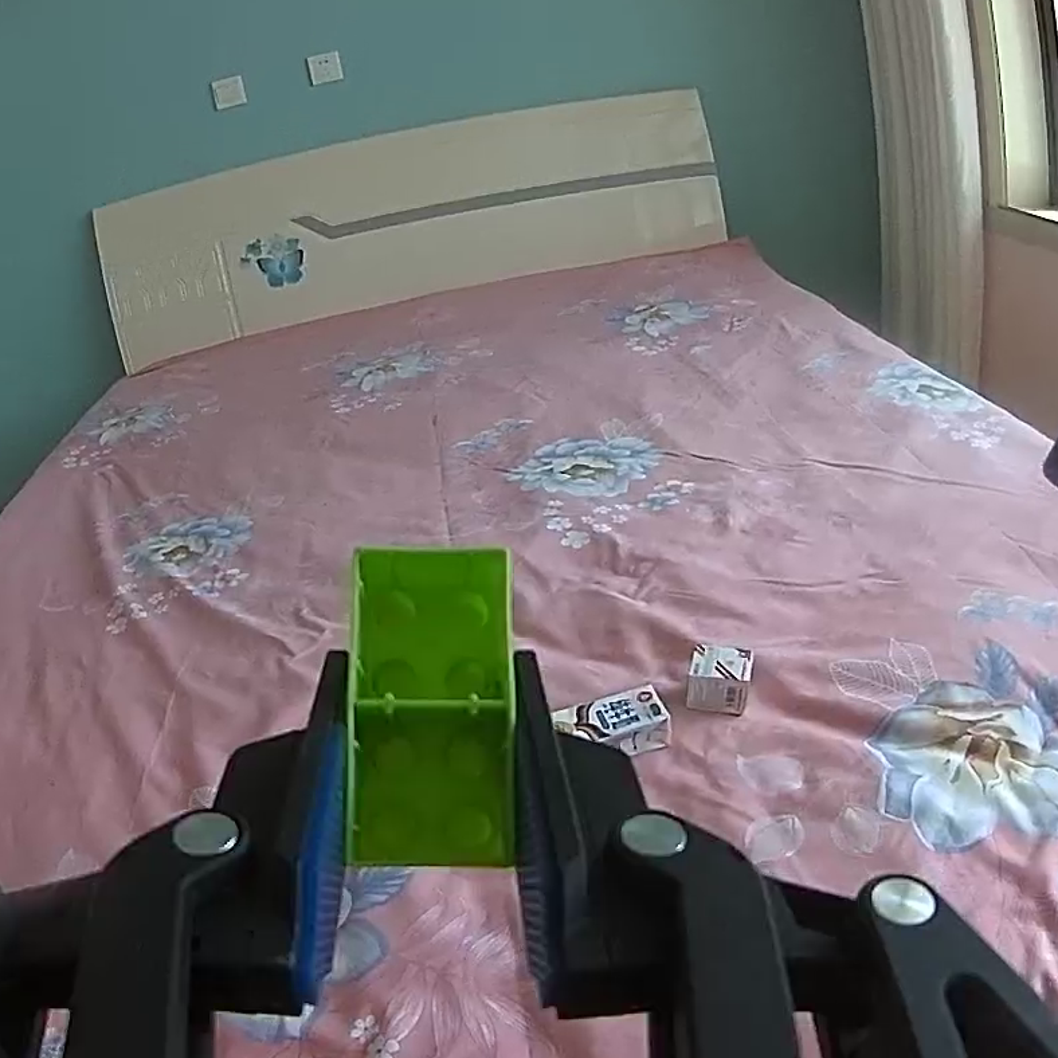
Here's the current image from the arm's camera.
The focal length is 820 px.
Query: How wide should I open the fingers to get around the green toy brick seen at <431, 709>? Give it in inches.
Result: I'd estimate 0.8 inches.
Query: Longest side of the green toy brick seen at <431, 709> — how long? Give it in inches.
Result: 1.7 inches, roughly.
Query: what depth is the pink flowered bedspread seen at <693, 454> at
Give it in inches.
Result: It's 45.4 inches away.
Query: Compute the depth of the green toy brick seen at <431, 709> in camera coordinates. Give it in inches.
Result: Roughly 4.0 inches from the viewpoint.
